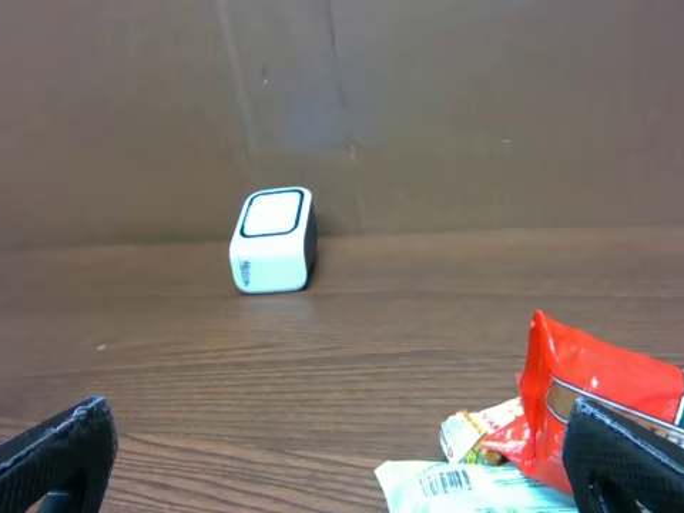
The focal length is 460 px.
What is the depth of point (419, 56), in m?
0.543
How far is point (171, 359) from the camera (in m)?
0.454
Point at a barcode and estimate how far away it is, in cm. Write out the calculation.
Position in the image: (442, 483)
Edge pixels: (421, 487), (468, 478)
Apparent size = sqrt((468 - 421)**2 + (487 - 478)**2) = 48 px
Real size ~ 2.2 cm
Distance = focal length * real size / apparent size = 460 * 2.2 / 48 = 21.1 cm
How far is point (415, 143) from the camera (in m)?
0.588
